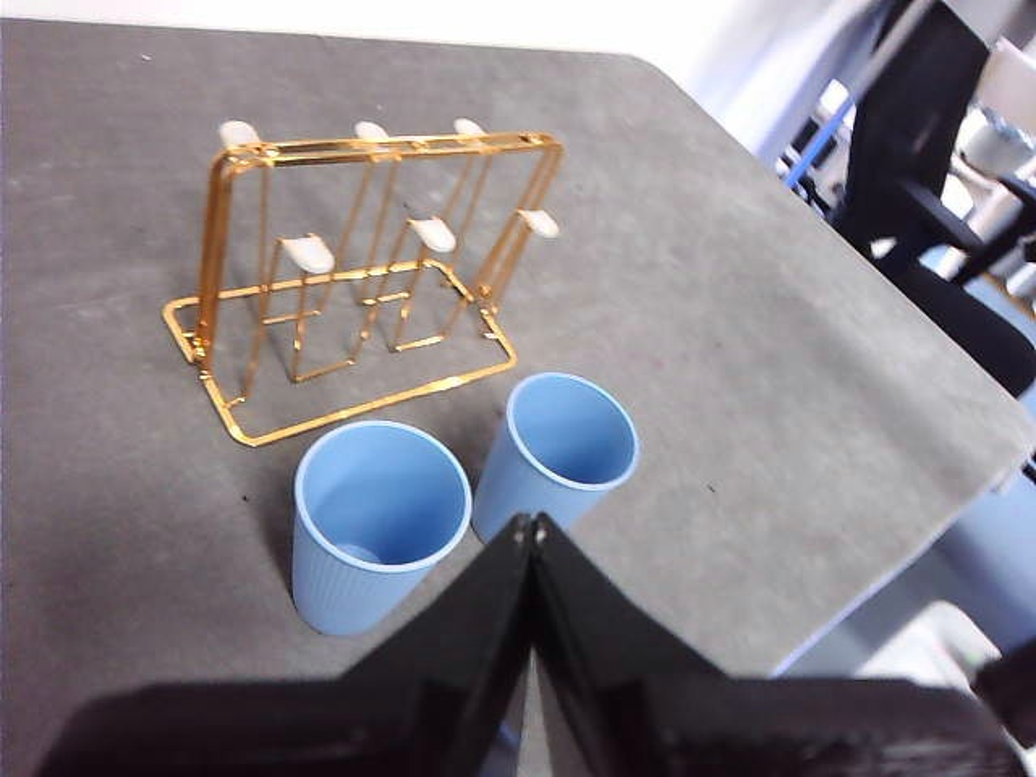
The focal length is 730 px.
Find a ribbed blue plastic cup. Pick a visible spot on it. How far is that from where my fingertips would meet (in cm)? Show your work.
Where the fingertips would meet: pixel (529, 538), depth ≈ 13.3 cm
Ribbed blue plastic cup: pixel (382, 494), depth ≈ 40.8 cm
Ahead = object depth - fingertip depth = 40.8 - 13.3 = 27.5 cm
Right of the fingertips ≈ -8.2 cm
Down from the fingertips ≈ 3.1 cm
Straight-line distance = sqrt(ahead^2 + right^2 + down^2) = sqrt(27.5^2 + (-8.2)^2 + 3.1^2) = 28.9 cm
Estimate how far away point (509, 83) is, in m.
0.905
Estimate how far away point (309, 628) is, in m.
0.403
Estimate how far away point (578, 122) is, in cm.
91.0
